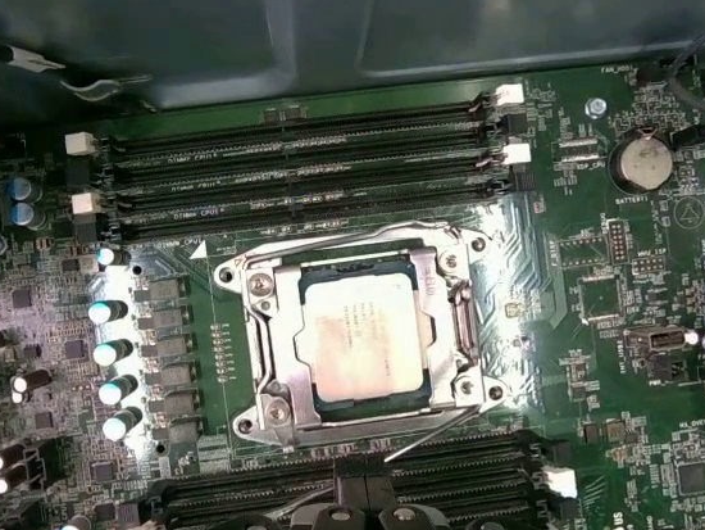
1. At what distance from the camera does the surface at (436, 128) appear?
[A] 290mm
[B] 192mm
[B]
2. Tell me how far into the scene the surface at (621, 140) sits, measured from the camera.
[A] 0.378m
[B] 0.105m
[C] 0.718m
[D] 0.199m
[D]
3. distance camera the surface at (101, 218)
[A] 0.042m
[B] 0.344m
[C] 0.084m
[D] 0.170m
[D]
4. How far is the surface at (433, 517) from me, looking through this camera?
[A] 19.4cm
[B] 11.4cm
[B]
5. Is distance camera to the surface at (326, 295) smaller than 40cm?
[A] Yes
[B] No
[A]
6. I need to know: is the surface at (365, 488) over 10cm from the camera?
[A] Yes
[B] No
[A]
